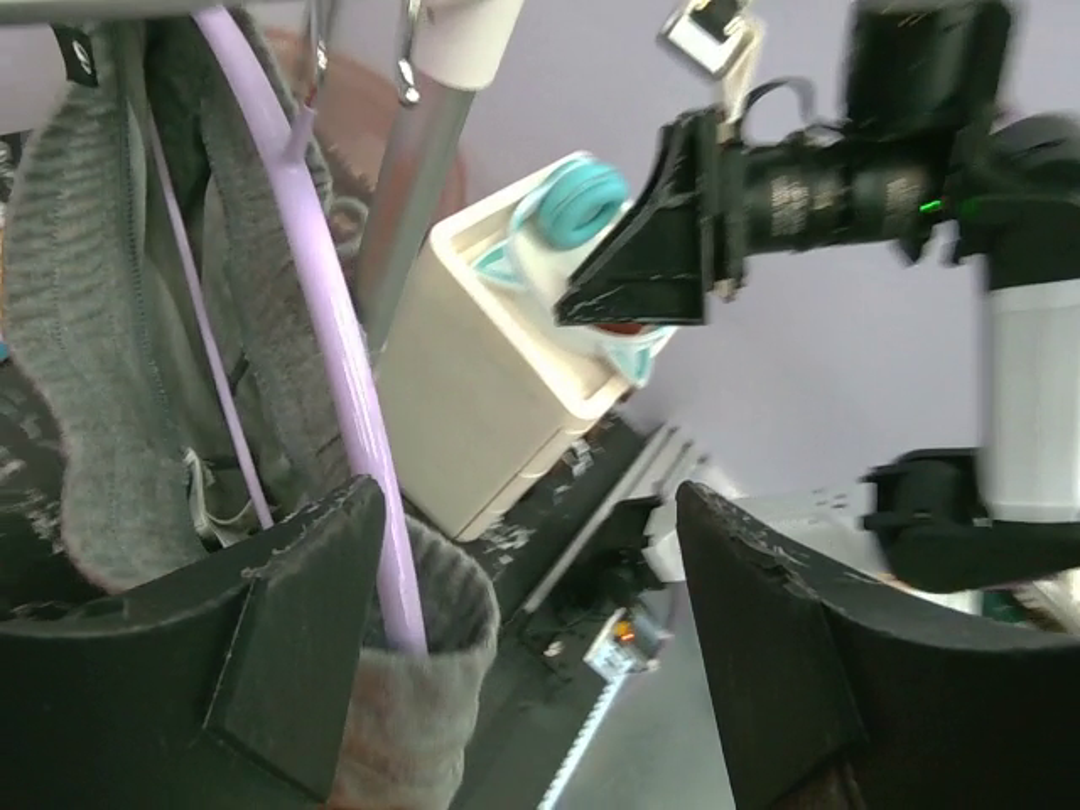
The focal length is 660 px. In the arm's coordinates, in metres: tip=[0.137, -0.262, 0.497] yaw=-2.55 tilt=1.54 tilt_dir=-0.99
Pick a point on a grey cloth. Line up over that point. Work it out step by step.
Grey cloth: pixel (98, 324)
Spot straight below the gripper: (429, 598)
Gap right in the image ≈ -0.132 m
Gap up in the image ≈ 0.113 m
Image right, in the arm's axes = (cos(yaw), sin(yaw)) = (cos(-2.55), sin(-2.55)) = (-0.830, -0.558)
Image up, in the arm's axes = (-sin(yaw), cos(yaw)) = (0.558, -0.830)
Move = gap right × image right + gap up × image up = -0.132 × (-0.830, -0.558) + 0.113 × (0.558, -0.830) = (0.173, -0.020) m
Goal = tip + move = (0.137, -0.262) + (0.173, -0.020) = (0.310, -0.282) m
Distance to move = √(0.173² + (-0.020)²) = 0.174 m
Already lined up (within 0.02 m)? 0.174 ≥ 0.02, so no
